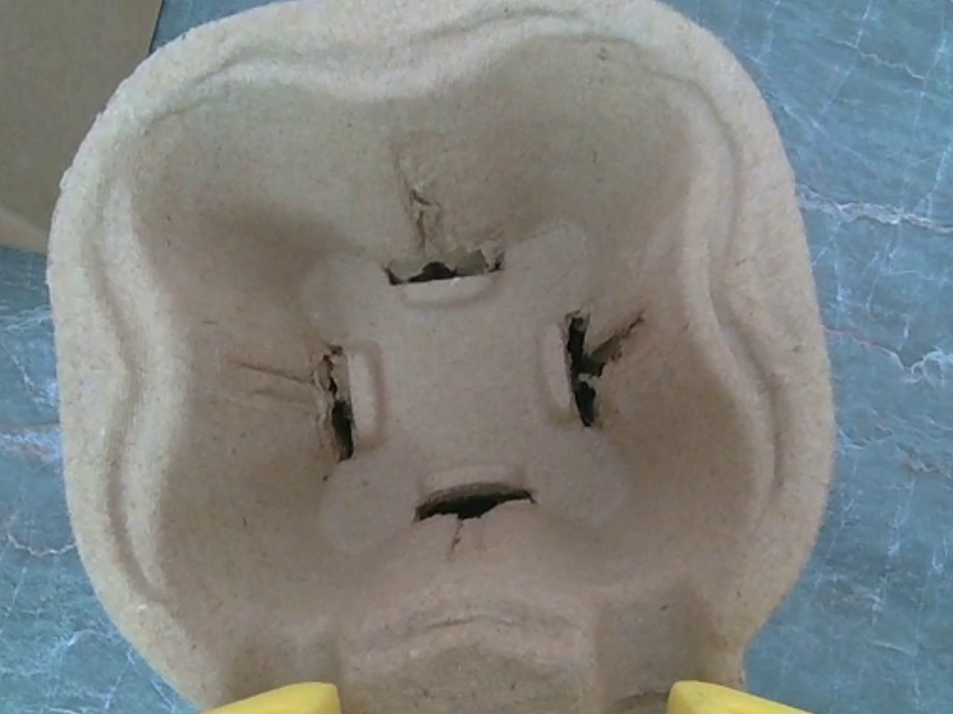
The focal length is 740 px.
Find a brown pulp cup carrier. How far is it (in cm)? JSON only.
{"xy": [438, 410], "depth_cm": 13.7}
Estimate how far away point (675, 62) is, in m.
0.100
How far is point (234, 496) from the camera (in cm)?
11.1
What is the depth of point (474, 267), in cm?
13.9
